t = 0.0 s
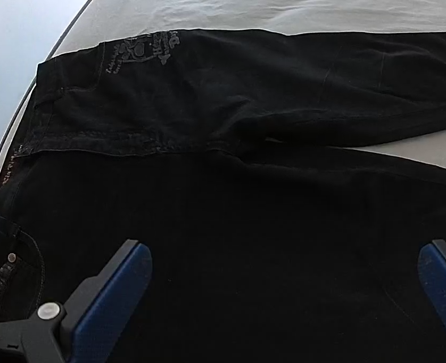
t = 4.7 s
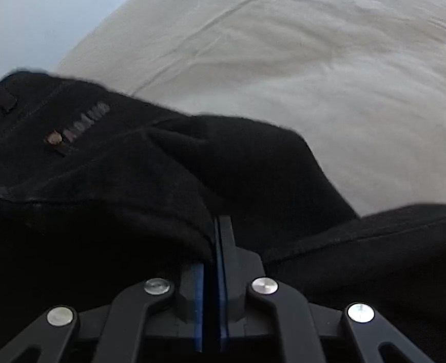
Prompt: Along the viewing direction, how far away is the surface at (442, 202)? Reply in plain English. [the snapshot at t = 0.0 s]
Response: The camera depth at the surface at (442, 202) is 266 mm.

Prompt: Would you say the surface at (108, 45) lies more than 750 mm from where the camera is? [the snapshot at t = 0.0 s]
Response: no

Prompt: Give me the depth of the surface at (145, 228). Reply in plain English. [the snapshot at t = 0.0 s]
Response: The surface at (145, 228) appears at a camera distance of 281 mm.

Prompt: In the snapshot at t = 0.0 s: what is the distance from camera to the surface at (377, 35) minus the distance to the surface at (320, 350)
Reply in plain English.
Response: Compared with the surface at (320, 350), the surface at (377, 35) is farther from the lens by 206 mm.

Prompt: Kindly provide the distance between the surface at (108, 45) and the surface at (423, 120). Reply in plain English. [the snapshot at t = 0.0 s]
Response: Measured in 3D, the distance from the surface at (108, 45) to the surface at (423, 120) is 429 mm.

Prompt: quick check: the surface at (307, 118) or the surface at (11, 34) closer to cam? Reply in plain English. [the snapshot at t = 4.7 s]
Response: Of the surface at (307, 118) and the surface at (11, 34), the camera is closer to the surface at (307, 118).

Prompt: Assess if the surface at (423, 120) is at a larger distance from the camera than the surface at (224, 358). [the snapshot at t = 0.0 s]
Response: yes

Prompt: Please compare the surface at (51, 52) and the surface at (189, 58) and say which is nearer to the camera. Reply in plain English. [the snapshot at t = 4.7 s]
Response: Checking the surface at (51, 52) against the surface at (189, 58), the one with less depth is the surface at (189, 58).

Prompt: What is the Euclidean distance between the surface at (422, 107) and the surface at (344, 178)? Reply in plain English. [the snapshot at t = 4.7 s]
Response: The segment joining the surface at (422, 107) and the surface at (344, 178) has a length of 98 mm.

